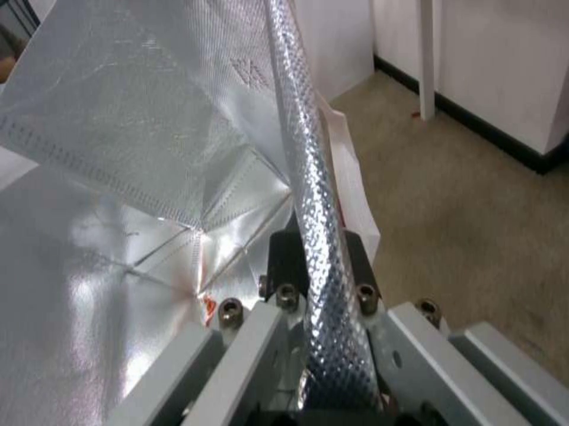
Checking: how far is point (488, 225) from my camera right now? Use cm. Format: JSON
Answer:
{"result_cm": 83.7}
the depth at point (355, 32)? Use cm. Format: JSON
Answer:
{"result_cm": 137.8}
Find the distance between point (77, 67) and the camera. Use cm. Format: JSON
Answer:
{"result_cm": 20.0}
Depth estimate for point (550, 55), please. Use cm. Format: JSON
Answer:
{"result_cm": 73.2}
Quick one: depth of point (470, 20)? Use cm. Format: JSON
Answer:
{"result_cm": 91.0}
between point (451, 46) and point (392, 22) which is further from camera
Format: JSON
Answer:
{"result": "point (392, 22)"}
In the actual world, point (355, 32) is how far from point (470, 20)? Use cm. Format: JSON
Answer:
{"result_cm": 56.7}
